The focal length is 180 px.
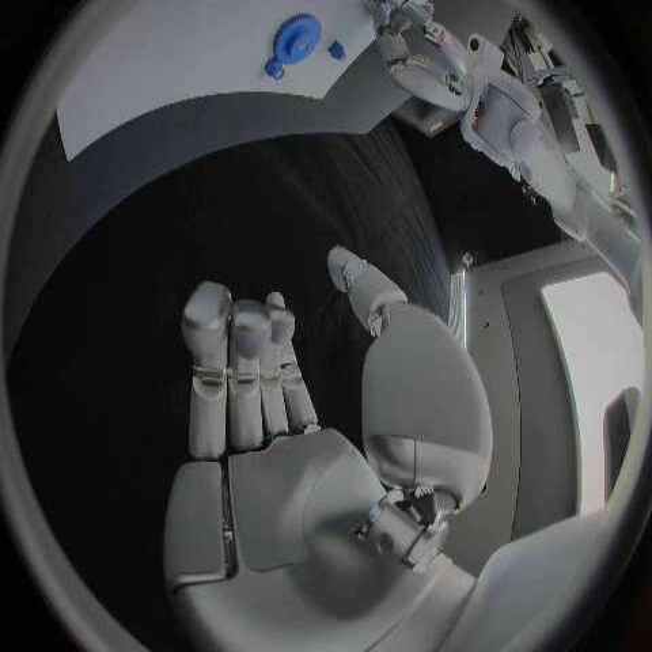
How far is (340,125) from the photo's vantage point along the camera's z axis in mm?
424

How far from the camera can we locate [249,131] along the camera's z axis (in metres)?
0.240

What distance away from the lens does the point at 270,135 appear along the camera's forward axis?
293 mm
